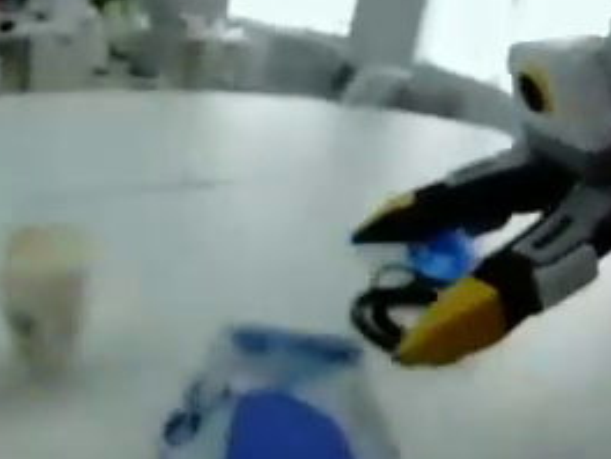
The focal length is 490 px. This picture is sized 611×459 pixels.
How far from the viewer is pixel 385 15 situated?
3064mm

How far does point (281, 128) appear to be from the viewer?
99.3 cm

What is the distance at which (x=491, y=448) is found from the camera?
30.1cm

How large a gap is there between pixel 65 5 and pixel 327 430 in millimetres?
5806

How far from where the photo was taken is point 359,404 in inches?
12.07

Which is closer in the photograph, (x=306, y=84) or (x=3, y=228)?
(x=3, y=228)

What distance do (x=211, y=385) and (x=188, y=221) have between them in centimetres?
25.9

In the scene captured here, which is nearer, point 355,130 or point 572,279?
point 572,279

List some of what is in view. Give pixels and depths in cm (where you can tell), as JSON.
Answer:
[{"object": "small blue packet", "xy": [440, 258], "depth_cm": 53.2}, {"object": "black cable coil", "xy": [385, 318]}, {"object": "paper cup", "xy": [42, 288], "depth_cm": 24.1}, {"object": "white round table", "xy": [207, 242], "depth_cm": 47.6}]

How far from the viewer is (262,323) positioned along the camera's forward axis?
37.5 centimetres

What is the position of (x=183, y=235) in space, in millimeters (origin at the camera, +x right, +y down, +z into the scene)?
(-120, 4, 481)

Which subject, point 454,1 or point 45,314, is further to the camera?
point 454,1

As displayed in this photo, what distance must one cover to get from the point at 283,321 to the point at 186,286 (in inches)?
3.42

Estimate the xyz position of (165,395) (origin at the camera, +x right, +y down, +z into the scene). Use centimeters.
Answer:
(-8.6, 10.0, 28.2)

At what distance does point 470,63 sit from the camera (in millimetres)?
2659

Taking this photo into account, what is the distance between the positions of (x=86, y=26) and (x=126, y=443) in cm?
316.1

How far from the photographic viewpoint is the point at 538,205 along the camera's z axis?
10.50 inches

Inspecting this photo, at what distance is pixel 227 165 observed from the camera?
705 millimetres
